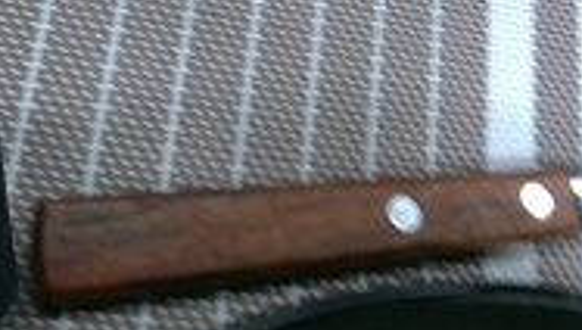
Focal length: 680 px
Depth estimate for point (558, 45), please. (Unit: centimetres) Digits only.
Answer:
14.7
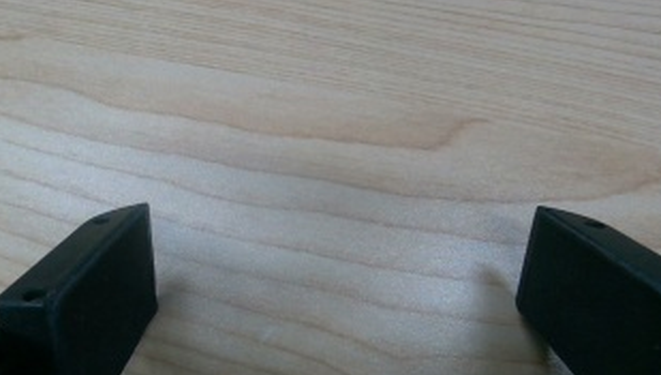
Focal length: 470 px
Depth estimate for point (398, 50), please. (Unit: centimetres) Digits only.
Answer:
16.1
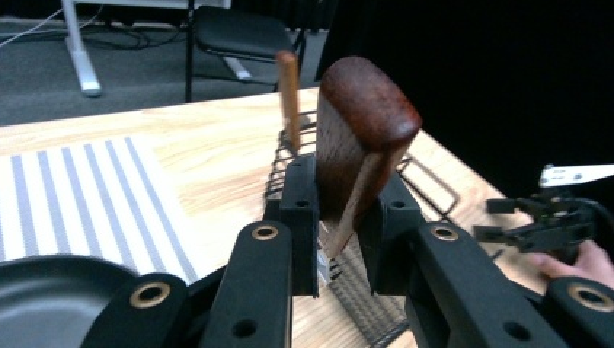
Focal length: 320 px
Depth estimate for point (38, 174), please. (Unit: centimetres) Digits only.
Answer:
34.1
